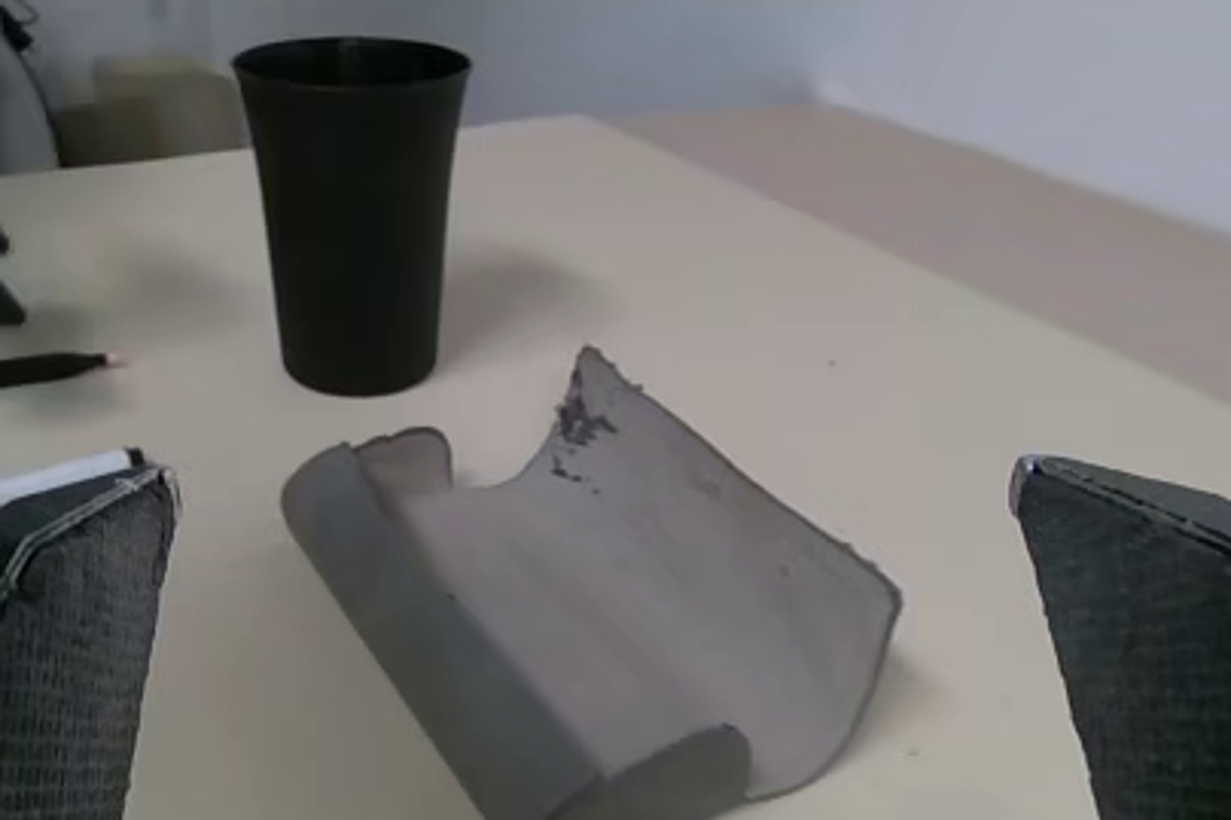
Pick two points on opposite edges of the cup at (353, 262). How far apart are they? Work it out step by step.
Actual span ≈ 13.3 cm
Opposite edges: (353, 38), (353, 394)
Span in the image = 394 − 38 = 356 px
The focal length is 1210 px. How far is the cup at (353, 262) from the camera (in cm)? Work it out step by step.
Distance from the camera = focal length × actual span / span in the image = 1210 × 13.3 / 356 = 45.2 cm
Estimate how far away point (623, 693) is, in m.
0.300
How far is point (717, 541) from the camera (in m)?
0.321
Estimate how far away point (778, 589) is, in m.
0.299
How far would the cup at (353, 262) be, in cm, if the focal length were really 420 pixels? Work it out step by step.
Distance from the camera = focal length × actual span / span in the image = 420 × 13.3 / 356 = 15.7 cm
